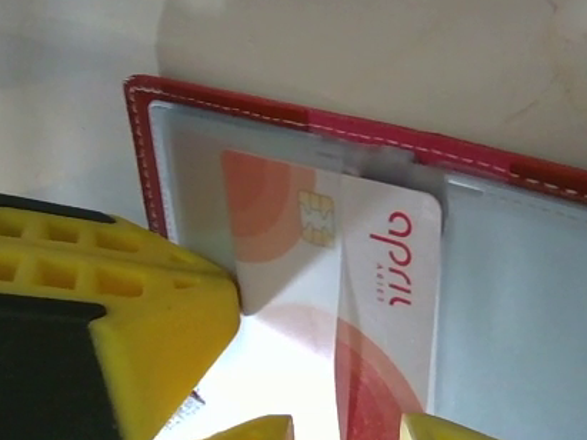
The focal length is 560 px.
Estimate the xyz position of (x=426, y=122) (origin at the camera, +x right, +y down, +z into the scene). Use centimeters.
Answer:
(2.3, -1.7, 9.7)

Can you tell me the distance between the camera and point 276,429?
0.271 feet

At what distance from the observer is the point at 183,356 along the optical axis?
12.5 centimetres

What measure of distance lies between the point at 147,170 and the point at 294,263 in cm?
5.4

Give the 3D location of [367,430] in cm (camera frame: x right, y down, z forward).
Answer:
(1.8, 5.0, 13.0)

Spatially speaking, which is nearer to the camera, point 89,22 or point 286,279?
point 286,279

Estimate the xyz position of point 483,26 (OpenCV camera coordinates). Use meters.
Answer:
(0.029, -0.029, 0.084)

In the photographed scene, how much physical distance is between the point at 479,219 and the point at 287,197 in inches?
1.73

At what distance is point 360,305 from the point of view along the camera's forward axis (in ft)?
0.379

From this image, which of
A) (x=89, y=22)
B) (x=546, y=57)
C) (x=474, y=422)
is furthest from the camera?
(x=89, y=22)

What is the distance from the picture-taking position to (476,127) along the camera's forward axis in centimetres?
9.1

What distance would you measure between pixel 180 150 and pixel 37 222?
0.037m

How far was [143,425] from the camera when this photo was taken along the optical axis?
0.390 feet

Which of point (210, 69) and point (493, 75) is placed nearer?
point (493, 75)

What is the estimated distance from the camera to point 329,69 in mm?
107

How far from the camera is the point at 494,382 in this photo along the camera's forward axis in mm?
99

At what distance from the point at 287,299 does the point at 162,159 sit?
0.048 meters

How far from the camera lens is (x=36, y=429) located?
11.2cm

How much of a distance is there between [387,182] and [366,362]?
0.141 feet

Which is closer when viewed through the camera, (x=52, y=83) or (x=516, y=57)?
(x=516, y=57)

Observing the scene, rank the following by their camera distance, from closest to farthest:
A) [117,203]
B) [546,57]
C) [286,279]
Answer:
[546,57]
[286,279]
[117,203]

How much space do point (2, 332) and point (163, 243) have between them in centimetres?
4.8

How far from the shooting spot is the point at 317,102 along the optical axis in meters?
0.112
